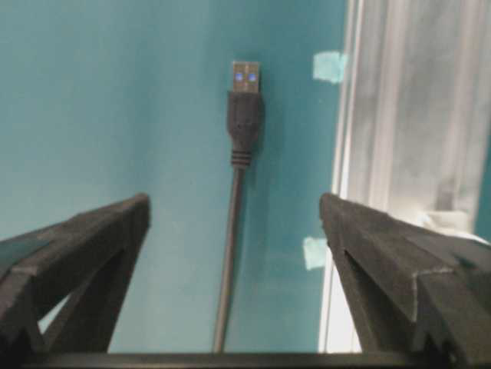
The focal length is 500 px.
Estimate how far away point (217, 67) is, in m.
0.231
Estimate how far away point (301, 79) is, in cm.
23.1
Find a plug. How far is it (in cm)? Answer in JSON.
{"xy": [246, 107], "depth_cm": 22.8}
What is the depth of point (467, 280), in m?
0.083
